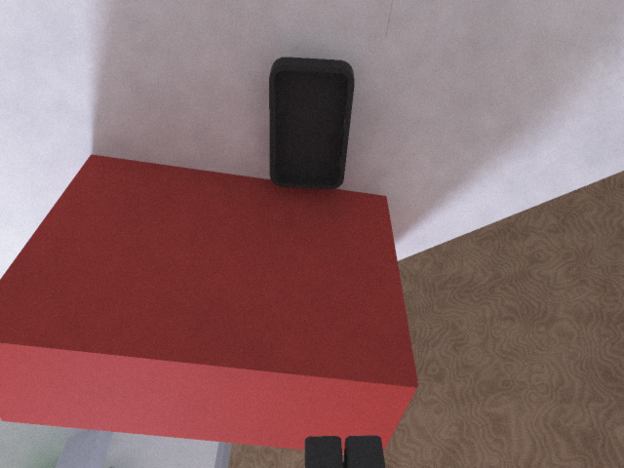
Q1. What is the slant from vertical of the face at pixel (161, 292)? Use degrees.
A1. Roughly 0°

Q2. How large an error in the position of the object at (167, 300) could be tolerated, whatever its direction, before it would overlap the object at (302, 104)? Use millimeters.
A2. Roughly 5 mm

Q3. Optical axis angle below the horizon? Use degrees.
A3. Roughly 50°

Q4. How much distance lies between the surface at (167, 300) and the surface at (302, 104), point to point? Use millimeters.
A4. Roughly 174 mm

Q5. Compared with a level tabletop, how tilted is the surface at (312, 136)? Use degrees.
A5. Roughly 0°

